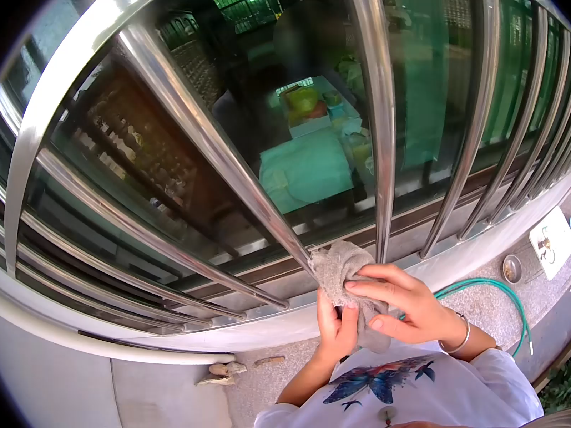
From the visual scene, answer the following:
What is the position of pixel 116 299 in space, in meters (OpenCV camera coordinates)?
(-0.645, 0.302, 0.598)

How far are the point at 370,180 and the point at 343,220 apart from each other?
1.581 feet

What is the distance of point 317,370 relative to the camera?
275mm

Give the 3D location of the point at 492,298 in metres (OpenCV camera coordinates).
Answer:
(1.461, 0.583, 0.945)

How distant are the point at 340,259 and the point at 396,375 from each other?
0.705 ft

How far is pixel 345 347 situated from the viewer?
25.0 centimetres

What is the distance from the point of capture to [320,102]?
1904 millimetres

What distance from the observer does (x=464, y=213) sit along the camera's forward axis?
0.504m

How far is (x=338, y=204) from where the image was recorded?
0.622 metres

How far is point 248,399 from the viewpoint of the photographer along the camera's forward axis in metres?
1.252

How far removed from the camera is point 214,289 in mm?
633

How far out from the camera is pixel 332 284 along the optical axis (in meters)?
0.231

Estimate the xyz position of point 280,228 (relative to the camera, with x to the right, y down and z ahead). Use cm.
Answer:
(-0.5, 1.5, 22.6)

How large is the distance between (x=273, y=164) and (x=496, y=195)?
42.16 inches

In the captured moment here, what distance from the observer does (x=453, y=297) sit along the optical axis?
1097 mm
